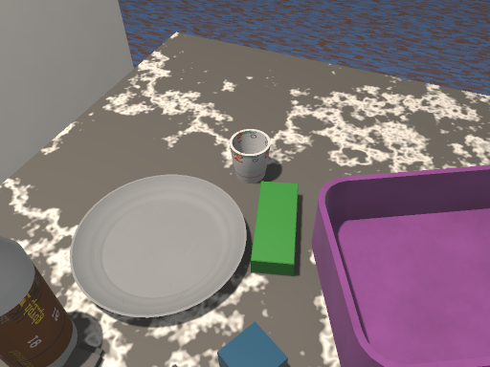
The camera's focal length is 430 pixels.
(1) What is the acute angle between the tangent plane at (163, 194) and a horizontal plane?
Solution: about 26°
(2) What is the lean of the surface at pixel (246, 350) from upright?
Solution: about 90°
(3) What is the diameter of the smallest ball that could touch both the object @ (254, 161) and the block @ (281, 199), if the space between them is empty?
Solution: about 1.8 centimetres
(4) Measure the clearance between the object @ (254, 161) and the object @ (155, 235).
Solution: about 3.8 centimetres
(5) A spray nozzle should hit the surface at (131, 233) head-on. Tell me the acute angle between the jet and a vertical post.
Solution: about 0°
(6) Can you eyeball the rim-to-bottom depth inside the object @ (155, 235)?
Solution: about 1.7 centimetres
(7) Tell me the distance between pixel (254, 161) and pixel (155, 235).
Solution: about 15.0 centimetres
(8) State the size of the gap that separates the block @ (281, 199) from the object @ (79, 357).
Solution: about 16.7 centimetres
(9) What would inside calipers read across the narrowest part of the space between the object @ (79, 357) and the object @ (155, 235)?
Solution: about 3.5 centimetres
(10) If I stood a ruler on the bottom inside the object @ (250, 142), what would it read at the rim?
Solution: about 5.3 centimetres
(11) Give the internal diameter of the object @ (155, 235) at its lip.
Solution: about 19.2 centimetres
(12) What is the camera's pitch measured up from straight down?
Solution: about 44°
